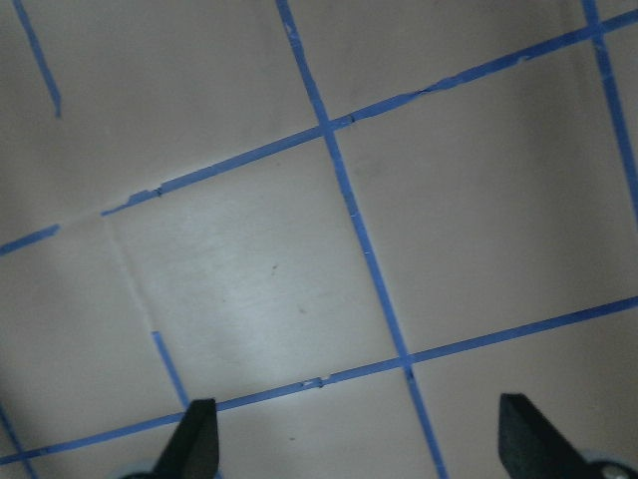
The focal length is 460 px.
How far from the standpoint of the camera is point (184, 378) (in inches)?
19.83

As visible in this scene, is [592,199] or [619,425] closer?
[592,199]

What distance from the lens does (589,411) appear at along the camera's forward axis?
448 millimetres

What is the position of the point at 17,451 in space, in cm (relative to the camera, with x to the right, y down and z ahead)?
(-37.0, 25.8, 56.0)

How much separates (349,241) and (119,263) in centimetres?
24.3

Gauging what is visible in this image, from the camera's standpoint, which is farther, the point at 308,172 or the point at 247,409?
the point at 247,409

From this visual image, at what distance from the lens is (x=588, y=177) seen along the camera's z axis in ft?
1.323

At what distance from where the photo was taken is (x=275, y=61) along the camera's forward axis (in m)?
0.420

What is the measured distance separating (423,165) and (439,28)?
0.116 metres

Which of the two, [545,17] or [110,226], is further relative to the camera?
[110,226]

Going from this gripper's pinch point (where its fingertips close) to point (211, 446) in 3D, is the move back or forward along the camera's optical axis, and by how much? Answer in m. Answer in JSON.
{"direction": "back", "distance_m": 0.021}

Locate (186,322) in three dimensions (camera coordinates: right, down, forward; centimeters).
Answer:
(-14.1, 8.8, 48.9)

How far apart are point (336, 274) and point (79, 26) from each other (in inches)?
13.42

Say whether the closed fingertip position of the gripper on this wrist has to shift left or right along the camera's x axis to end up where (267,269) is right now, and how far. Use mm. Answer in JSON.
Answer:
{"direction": "left", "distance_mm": 65}

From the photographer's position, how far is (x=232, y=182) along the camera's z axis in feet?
1.475

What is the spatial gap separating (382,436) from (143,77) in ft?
1.415

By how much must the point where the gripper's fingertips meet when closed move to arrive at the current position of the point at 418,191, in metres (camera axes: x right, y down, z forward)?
(0.078, -0.102, 0.266)

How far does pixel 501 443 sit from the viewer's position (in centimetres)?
14.4

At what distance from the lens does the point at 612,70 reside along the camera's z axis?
1.257 ft

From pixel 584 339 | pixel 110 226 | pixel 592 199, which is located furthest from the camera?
pixel 110 226

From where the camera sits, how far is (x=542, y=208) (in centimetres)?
41.4

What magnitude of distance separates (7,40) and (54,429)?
16.94 inches

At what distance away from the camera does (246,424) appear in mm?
505

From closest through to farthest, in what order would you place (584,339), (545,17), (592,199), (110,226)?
(545,17)
(592,199)
(584,339)
(110,226)

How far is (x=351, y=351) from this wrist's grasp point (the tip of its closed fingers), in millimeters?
315

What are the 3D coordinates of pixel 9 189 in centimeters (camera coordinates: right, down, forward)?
(-32.7, -5.3, 48.5)

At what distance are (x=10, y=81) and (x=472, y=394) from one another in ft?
1.823
